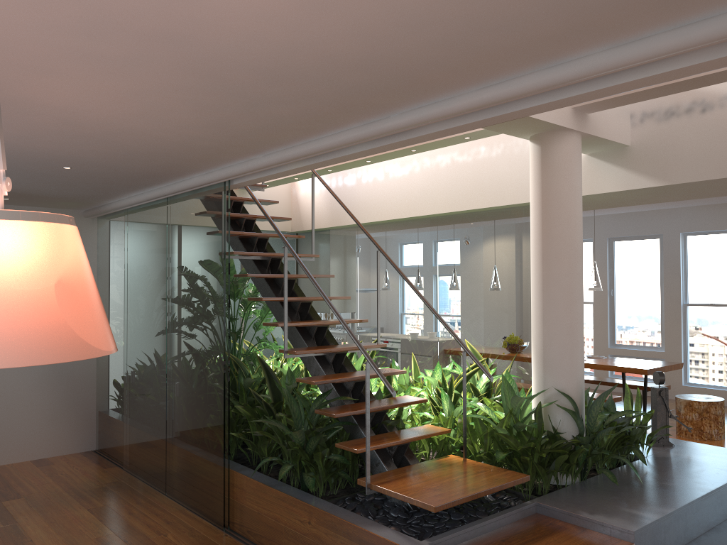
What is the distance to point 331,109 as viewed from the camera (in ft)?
8.86

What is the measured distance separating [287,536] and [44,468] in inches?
120

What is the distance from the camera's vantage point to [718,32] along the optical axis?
5.75 ft

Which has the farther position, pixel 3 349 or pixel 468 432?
pixel 468 432

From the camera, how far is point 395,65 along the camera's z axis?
7.11 ft

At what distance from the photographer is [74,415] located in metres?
6.06

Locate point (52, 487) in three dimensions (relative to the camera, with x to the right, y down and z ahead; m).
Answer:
(-2.48, 1.71, 5.02)

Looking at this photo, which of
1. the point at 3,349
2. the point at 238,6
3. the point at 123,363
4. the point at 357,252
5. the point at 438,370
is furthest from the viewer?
the point at 357,252

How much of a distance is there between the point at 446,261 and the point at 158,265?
2.60 m

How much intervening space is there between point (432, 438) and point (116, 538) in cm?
213

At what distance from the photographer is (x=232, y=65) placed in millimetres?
2162

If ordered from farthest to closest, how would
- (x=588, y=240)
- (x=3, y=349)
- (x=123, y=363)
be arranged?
(x=588, y=240) → (x=123, y=363) → (x=3, y=349)

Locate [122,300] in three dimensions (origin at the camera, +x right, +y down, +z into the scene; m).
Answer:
(-2.17, 0.25, 5.66)

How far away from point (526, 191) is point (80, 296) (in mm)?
4507

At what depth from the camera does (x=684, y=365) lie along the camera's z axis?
877cm

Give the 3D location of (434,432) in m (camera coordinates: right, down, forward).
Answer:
(0.43, 0.98, 3.87)

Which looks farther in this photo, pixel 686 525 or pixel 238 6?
pixel 686 525

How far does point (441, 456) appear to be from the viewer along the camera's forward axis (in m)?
4.24

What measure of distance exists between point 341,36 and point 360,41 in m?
0.07

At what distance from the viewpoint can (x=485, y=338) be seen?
5.59 metres

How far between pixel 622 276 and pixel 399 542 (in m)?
7.60

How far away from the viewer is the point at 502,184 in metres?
5.29

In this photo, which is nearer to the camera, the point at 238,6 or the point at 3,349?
the point at 3,349
